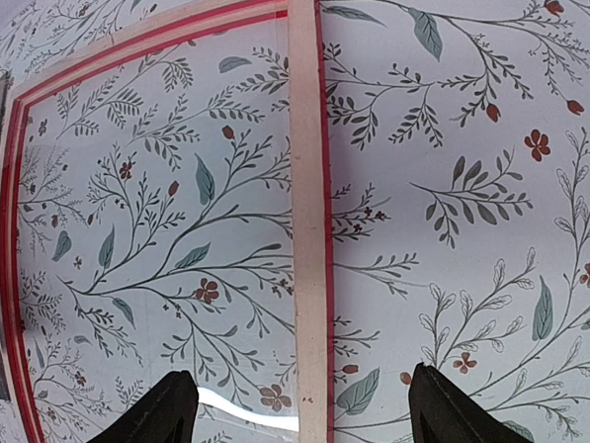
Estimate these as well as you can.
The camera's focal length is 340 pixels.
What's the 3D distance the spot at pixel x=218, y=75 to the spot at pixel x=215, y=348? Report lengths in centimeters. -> The distance is about 17.2 centimeters.
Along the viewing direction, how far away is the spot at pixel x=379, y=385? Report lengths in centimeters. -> It's roughly 16.4 centimeters from the lens.
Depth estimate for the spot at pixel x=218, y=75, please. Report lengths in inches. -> The spot at pixel x=218, y=75 sits about 7.9 inches away.
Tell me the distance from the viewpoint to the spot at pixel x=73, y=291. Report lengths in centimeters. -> 23.0 centimeters or so.
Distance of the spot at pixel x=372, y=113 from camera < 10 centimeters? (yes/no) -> No.
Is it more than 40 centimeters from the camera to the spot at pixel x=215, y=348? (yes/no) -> No.
